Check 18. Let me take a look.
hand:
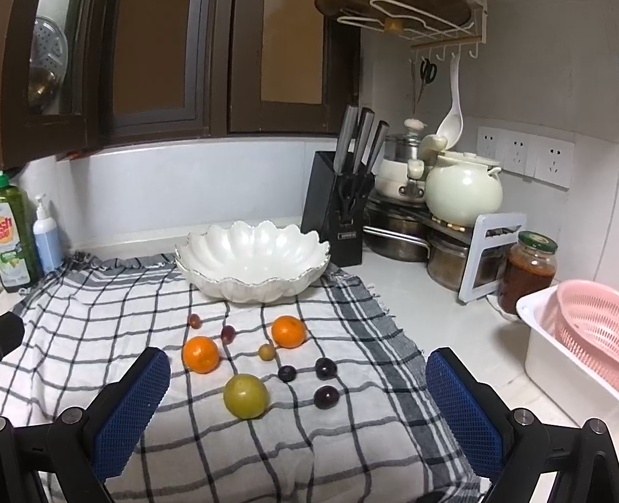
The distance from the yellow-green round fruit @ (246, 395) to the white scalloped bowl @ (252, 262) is 37.1 centimetres.
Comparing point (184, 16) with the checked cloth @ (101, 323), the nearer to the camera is the checked cloth @ (101, 323).
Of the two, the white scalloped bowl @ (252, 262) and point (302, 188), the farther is point (302, 188).
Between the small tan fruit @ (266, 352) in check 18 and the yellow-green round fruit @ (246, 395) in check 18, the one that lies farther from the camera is the small tan fruit.
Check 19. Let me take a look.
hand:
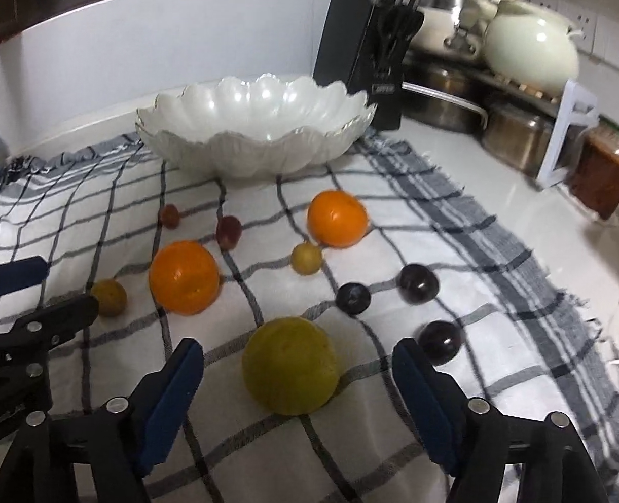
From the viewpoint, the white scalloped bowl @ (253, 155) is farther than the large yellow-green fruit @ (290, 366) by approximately 12.9 centimetres.
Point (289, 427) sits 13.6 centimetres from the camera.
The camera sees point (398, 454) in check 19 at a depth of 12.5 centimetres.
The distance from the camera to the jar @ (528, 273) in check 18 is 43.6 centimetres.
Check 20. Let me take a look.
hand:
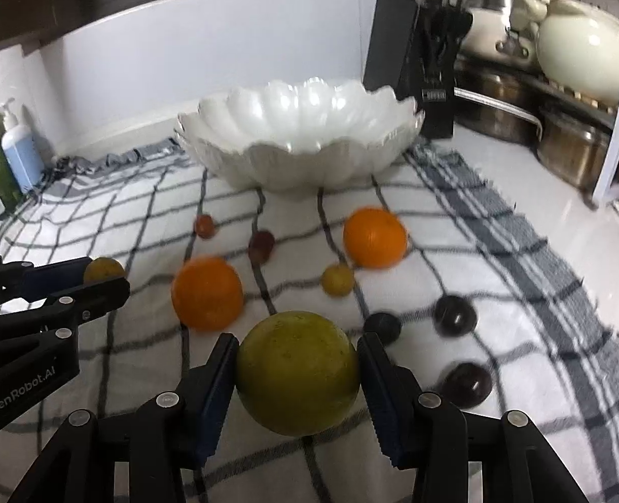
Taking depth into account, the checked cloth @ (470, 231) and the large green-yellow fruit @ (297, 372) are 22.1 centimetres apart.
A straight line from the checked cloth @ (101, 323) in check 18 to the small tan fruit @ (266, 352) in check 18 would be 27.6 centimetres long.
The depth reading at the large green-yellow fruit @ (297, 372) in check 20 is 8.8 centimetres.
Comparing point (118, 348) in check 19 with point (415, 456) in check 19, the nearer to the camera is point (415, 456) in check 19.
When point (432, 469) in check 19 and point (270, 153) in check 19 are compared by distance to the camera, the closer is point (432, 469) in check 19.
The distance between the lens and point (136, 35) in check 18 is 56.5 centimetres.
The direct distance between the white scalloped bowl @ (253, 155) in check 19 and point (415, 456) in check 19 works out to 24.3 centimetres.
